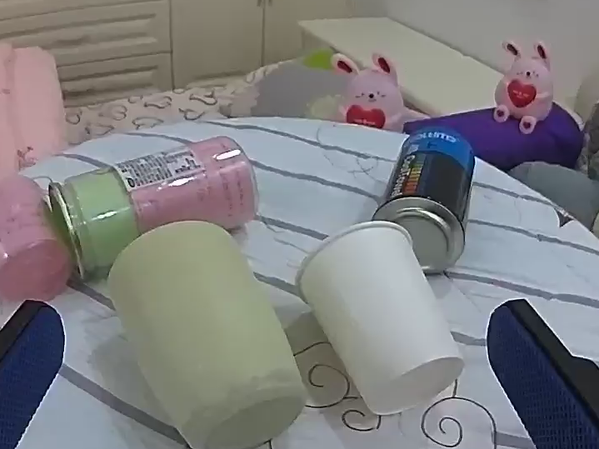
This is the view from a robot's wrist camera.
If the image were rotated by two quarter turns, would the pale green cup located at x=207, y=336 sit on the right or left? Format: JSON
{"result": "right"}
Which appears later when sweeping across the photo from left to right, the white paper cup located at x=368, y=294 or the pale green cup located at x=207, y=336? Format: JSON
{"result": "the white paper cup"}
